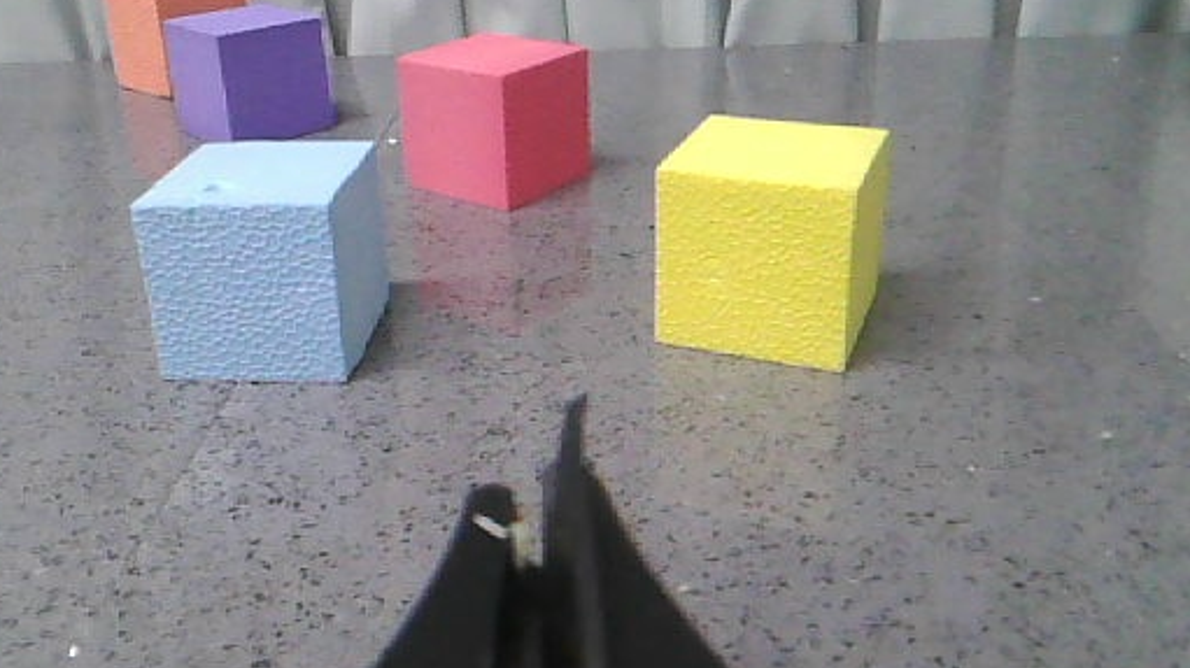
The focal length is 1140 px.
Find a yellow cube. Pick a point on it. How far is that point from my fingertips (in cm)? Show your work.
Where the fingertips would meet: pixel (545, 569), depth ≈ 11.7 cm
Yellow cube: pixel (769, 205), depth ≈ 33.6 cm
Ahead = object depth − fingertip depth = 33.6 − 11.7 = 21.9 cm
Right of the fingertips ≈ 7.1 cm
Down from the fingertips ≈ -4.6 cm
Distance = √(ahead² + right² + down²) = √(21.9² + 7.1² + (-4.6)²) = 23.5 cm
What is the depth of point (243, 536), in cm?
28.5
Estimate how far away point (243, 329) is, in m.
0.352
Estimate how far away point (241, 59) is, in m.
0.569
